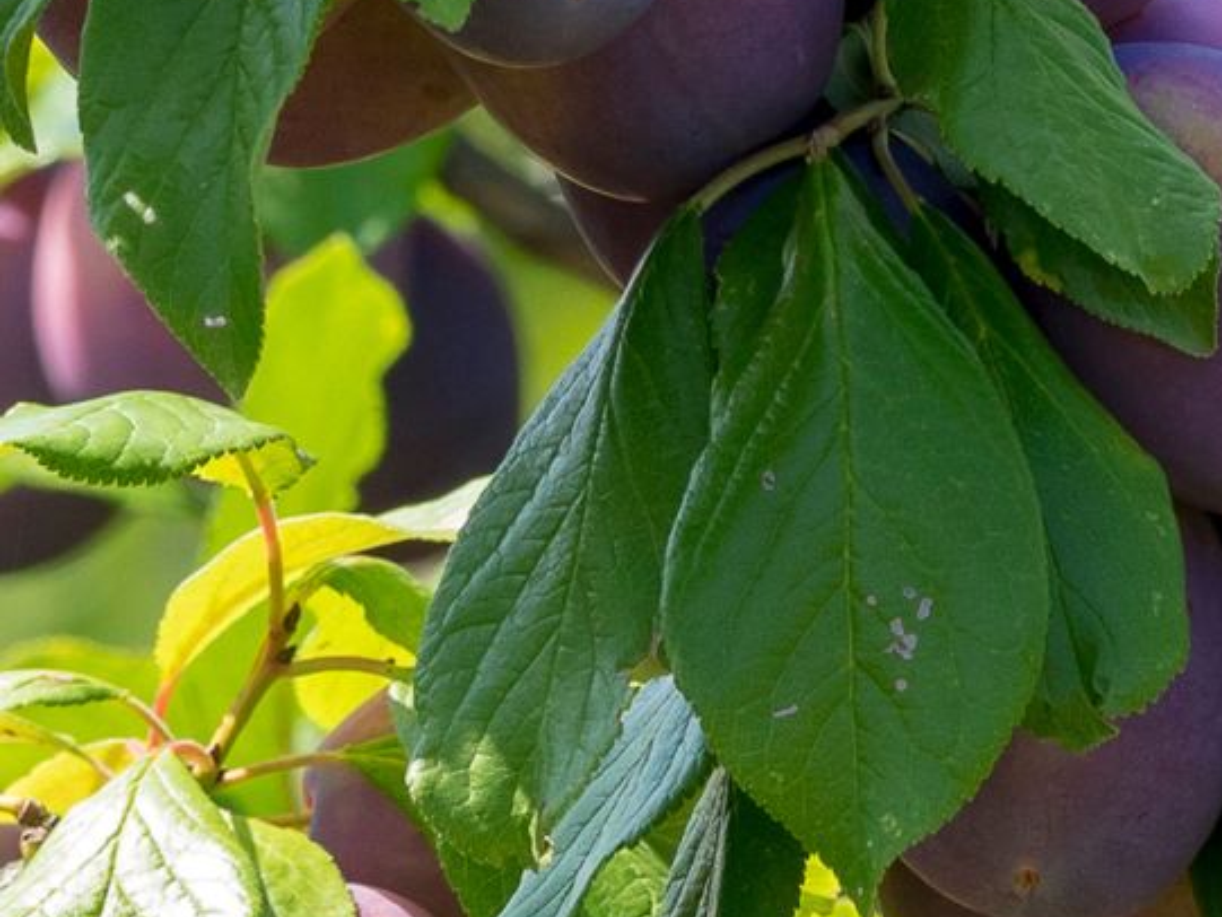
I need the width of the green leaf located at (859, 556).
(A) 2.9 inches
(B) 1.5 inches
=> B
Figure out the length of the green leaf located at (859, 556).
(A) 4.4 inches
(B) 2.9 inches
=> B
